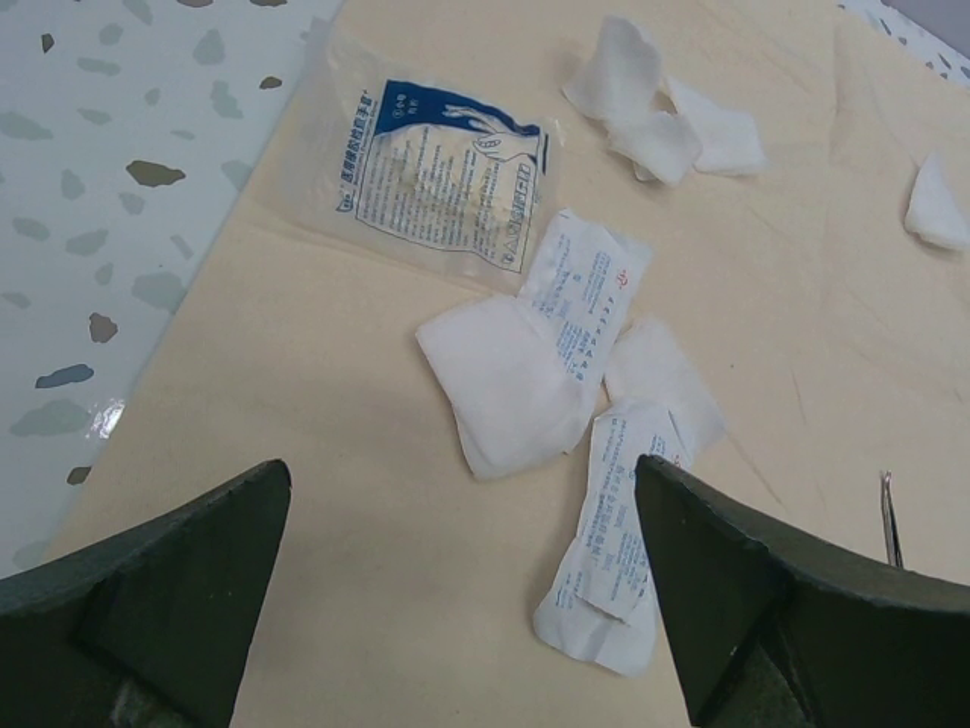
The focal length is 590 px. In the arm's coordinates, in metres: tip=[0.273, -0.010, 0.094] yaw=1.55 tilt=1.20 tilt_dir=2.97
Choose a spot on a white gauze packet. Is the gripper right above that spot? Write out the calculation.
White gauze packet: pixel (405, 167)
Where the gripper would land: (392, 502)
Offset right in the picture ≈ -0.004 m
Offset up in the picture ≈ 0.142 m
Picture right, in the arm's axes = (cos(yaw), sin(yaw)) = (cos(1.55), sin(1.55)) = (0.021, 1.000)
Picture up, in the arm's axes = (-sin(yaw), cos(yaw)) = (-1.000, 0.021)
Move = offset right * picture right + offset up * picture up = -0.004 * (0.021, 1.000) + 0.142 * (-1.000, 0.021) = (-0.142, -0.001) m
Target = tip + move = (0.273, -0.010) + (-0.142, -0.001) = (0.131, -0.011) m
Length of the move = sqrt((-0.142)^2 + (-0.001)^2) = 0.142 m
Lined up (within 0.02 m)? 0.142 >= 0.02, so no
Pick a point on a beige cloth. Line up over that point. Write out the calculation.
Beige cloth: pixel (823, 325)
Where the gripper would land: (392, 502)
Offset right in the picture ≈ 0.246 m
Offset up in the picture ≈ 0.109 m
Picture right, in the arm's axes = (cos(yaw), sin(yaw)) = (cos(1.55), sin(1.55)) = (0.021, 1.000)
Picture up, in the arm's axes = (-sin(yaw), cos(yaw)) = (-1.000, 0.021)
Move = offset right * picture right + offset up * picture up = 0.246 * (0.021, 1.000) + 0.109 * (-1.000, 0.021) = (-0.104, 0.248) m
Target = tip + move = (0.273, -0.010) + (-0.104, 0.248) = (0.169, 0.238) m
Length of the move = sqrt((-0.104)^2 + 0.248^2) = 0.269 m
Lined up before moving (within 0.02 m)? 0.269 >= 0.02, so no
